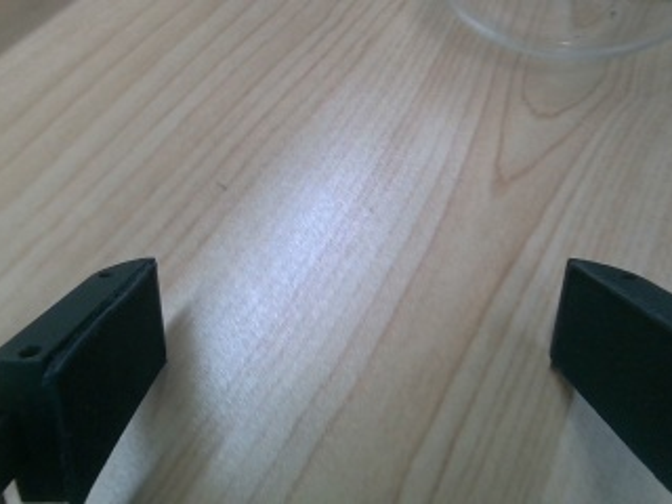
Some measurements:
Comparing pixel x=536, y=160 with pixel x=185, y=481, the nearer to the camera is pixel x=185, y=481.
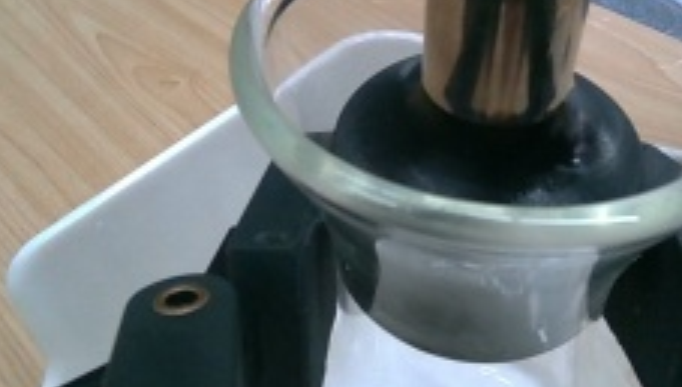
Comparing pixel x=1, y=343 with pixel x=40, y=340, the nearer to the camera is pixel x=40, y=340.
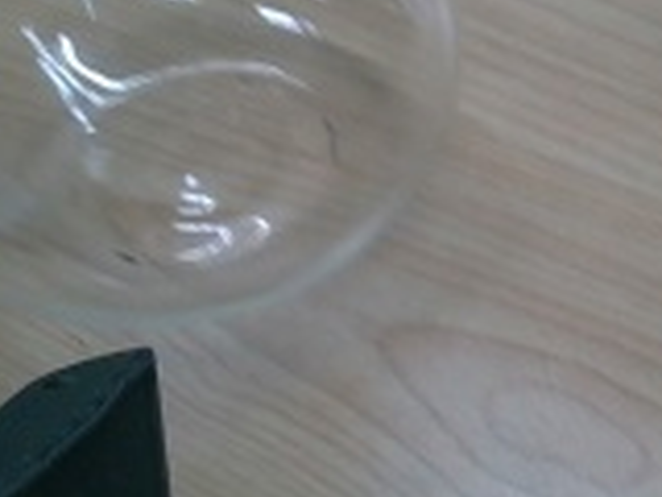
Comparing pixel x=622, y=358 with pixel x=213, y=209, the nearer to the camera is pixel x=622, y=358.
